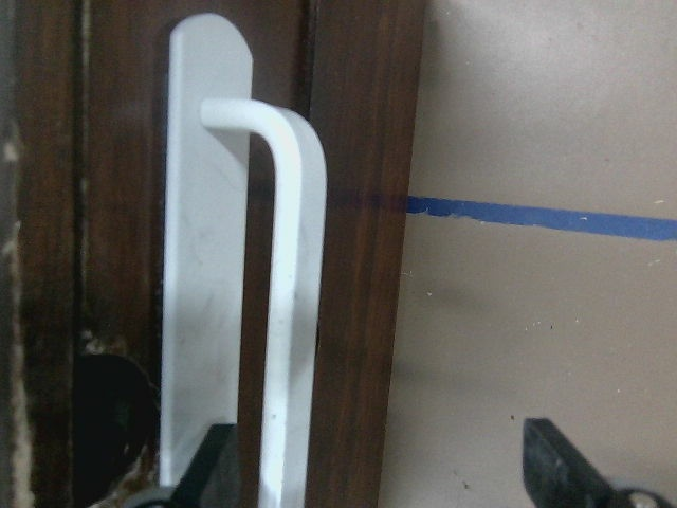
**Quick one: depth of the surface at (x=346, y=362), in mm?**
231 millimeters

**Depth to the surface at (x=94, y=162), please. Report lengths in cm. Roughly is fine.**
10 centimeters

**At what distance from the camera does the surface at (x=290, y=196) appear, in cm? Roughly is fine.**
11 centimeters

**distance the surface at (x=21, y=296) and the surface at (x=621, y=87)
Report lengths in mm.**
243 millimeters

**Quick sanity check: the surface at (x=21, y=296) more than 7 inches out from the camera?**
No

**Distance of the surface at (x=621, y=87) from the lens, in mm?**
222 millimeters

